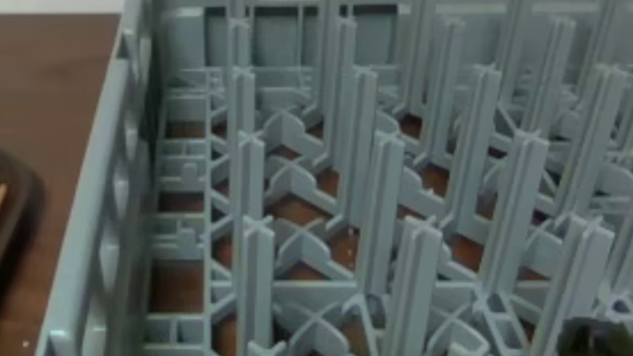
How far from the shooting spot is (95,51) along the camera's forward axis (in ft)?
1.739

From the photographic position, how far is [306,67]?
462 mm

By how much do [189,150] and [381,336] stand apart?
0.494ft

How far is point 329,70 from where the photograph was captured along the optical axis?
42.3cm

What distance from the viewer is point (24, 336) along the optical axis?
31.1 centimetres

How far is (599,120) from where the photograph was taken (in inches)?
13.93

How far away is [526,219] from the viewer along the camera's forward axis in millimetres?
320

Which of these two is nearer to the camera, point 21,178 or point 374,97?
point 374,97

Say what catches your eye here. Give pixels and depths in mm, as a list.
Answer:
- rack wall (108, 258): 234 mm

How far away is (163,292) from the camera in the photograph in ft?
1.067

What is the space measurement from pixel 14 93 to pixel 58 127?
0.058m

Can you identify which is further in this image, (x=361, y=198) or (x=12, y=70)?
(x=12, y=70)

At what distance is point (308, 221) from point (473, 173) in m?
0.081

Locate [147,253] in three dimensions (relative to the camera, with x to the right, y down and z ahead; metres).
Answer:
(-0.074, 0.033, 0.321)

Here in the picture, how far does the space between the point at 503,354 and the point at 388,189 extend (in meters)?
0.075

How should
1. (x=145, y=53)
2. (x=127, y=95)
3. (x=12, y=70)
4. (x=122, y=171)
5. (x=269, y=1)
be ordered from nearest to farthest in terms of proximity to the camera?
(x=122, y=171) → (x=127, y=95) → (x=145, y=53) → (x=269, y=1) → (x=12, y=70)

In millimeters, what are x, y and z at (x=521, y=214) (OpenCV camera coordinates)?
(79, 14, 320)

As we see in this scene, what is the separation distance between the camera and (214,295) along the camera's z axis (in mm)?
322
